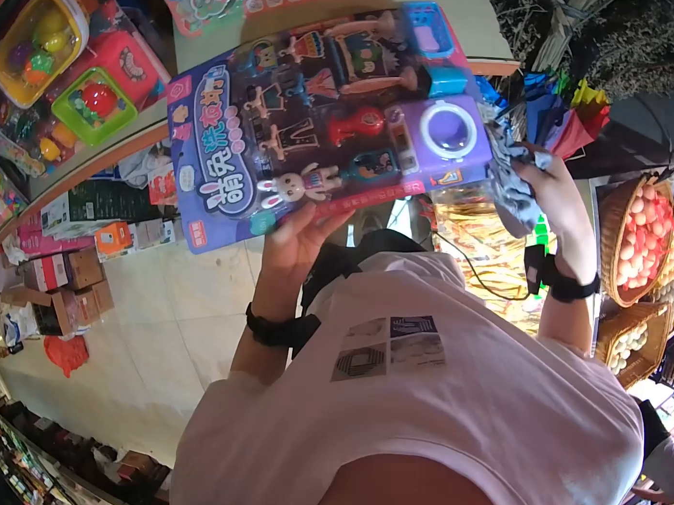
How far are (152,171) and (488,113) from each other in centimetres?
98.8

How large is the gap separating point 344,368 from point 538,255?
0.28 meters

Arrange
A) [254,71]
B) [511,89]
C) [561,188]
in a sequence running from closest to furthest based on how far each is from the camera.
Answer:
[561,188] → [254,71] → [511,89]

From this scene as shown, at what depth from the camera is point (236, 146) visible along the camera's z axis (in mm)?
334

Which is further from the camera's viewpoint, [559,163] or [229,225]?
[229,225]

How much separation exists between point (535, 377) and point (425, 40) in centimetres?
41.7

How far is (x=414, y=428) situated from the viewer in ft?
0.54

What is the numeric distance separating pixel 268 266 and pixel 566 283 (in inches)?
14.62

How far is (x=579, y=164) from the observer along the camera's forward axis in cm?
88.3

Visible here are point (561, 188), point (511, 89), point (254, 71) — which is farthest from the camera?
point (511, 89)

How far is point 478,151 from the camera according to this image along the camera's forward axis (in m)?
0.32

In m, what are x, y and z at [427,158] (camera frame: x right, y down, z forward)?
(0.103, -0.108, 0.318)

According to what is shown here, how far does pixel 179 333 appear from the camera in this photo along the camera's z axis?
157.9 centimetres

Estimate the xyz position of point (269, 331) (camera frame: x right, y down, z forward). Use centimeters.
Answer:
(-8.4, 9.8, 35.6)

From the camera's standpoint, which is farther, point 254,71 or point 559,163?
point 254,71

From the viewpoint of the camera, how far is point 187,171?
1.169ft

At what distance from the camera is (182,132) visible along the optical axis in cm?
35.0

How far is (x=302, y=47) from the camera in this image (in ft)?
1.05

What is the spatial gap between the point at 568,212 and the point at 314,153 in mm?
296

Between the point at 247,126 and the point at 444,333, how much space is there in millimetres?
327

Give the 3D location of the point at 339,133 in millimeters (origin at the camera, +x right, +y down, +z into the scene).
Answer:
(1, -138, 327)

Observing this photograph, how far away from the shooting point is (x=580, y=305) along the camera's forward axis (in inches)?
10.88

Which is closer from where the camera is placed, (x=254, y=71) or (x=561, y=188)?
(x=561, y=188)
